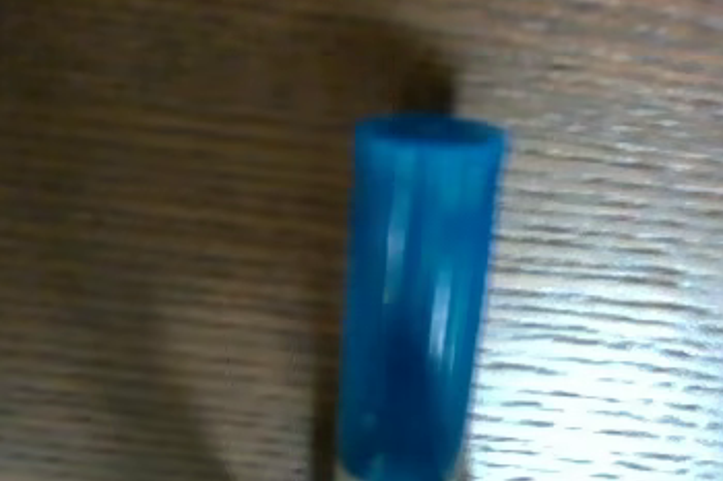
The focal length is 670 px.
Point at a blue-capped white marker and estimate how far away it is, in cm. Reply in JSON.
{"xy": [426, 153], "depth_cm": 6.0}
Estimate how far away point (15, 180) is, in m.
0.07
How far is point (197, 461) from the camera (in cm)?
9.2
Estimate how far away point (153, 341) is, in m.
0.08
